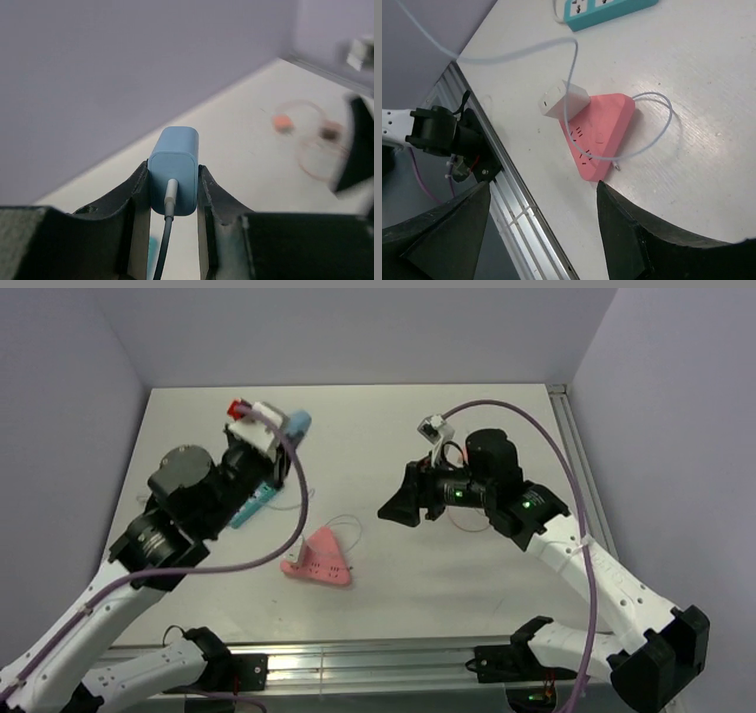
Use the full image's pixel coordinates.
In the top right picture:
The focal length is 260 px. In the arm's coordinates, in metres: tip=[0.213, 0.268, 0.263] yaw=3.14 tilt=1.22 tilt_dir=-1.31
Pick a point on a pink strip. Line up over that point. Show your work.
Pink strip: at (598, 134)
Going straight down, the gripper lands at: (657, 209)
Gap right in the image ~ -0.060 m
Gap up in the image ~ 0.107 m
Image right, in the arm's axes = (cos(yaw), sin(yaw)) = (cos(3.14), sin(3.14)) = (-1.000, 0.002)
Image up, in the arm's axes = (-sin(yaw), cos(yaw)) = (-0.002, -1.000)
Move = gap right * image right + gap up * image up = -0.060 * (-1.000, 0.002) + 0.107 * (-0.002, -1.000) = (0.060, -0.107) m
Target = tip + move = (0.213, 0.268) + (0.060, -0.107) = (0.273, 0.161) m
Distance to move = sqrt(0.060**2 + (-0.107)**2) = 0.123 m
Lined up before the move (within 0.02 m)? 0.123 >= 0.02, so no
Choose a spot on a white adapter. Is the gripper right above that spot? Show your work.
White adapter: at (560, 99)
Going straight down, the gripper lands at: (657, 209)
Gap right in the image ~ -0.091 m
Gap up in the image ~ 0.149 m
Image right, in the arm's axes = (cos(yaw), sin(yaw)) = (cos(3.14), sin(3.14)) = (-1.000, 0.002)
Image up, in the arm's axes = (-sin(yaw), cos(yaw)) = (-0.002, -1.000)
Move = gap right * image right + gap up * image up = -0.091 * (-1.000, 0.002) + 0.149 * (-0.002, -1.000) = (0.091, -0.149) m
Target = tip + move = (0.213, 0.268) + (0.091, -0.149) = (0.304, 0.119) m
Distance to move = sqrt(0.091**2 + (-0.149)**2) = 0.175 m
Lined up (within 0.02 m)? 0.175 >= 0.02, so no
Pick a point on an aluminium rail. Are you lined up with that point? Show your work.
Aluminium rail: at (526, 223)
Going straight down, the gripper lands at: (657, 209)
Gap right in the image ~ -0.230 m
Gap up in the image ~ -0.017 m
Image right, in the arm's axes = (cos(yaw), sin(yaw)) = (cos(3.14), sin(3.14)) = (-1.000, 0.002)
Image up, in the arm's axes = (-sin(yaw), cos(yaw)) = (-0.002, -1.000)
Move = gap right * image right + gap up * image up = -0.230 * (-1.000, 0.002) + (-0.017) * (-0.002, -1.000) = (0.230, 0.017) m
Target = tip + move = (0.213, 0.268) + (0.230, 0.017) = (0.443, 0.285) m
Distance to move = sqrt(0.230**2 + 0.017**2) = 0.231 m
Lined up (within 0.02 m)? 0.231 >= 0.02, so no
